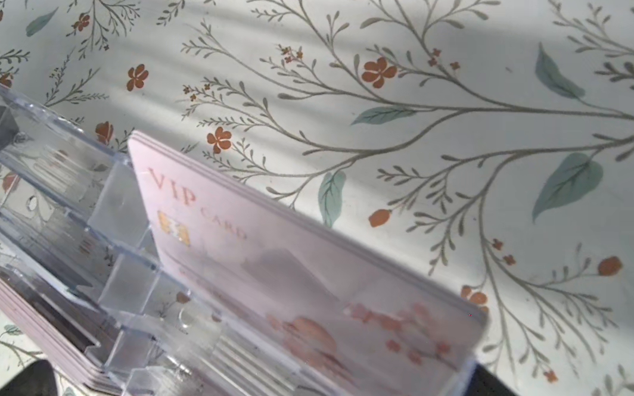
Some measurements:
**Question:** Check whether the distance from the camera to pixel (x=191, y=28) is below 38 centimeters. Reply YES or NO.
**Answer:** YES

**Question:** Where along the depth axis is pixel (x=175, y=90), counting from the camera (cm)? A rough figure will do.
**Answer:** Maybe 23 centimeters.

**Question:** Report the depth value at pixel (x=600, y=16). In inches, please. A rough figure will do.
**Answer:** Pixel (x=600, y=16) sits about 7 inches away.

